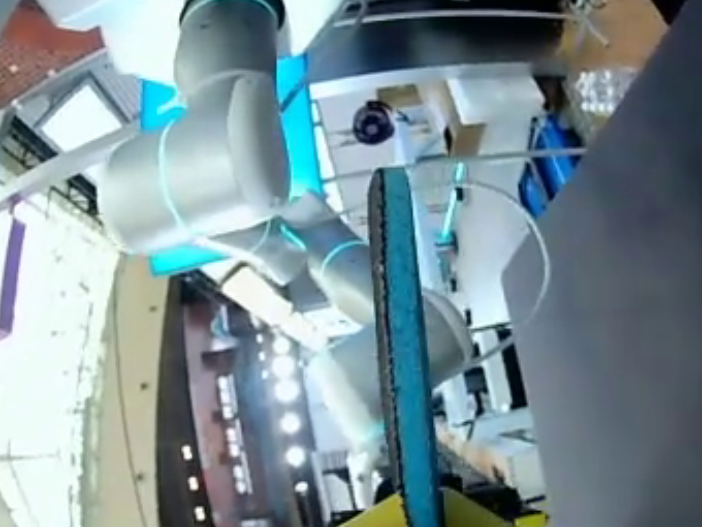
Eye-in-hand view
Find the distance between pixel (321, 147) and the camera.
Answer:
375 centimetres.
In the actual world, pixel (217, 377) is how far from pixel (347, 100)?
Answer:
442 centimetres.
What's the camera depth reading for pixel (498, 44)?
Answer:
176 centimetres.
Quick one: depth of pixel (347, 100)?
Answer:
329 centimetres.
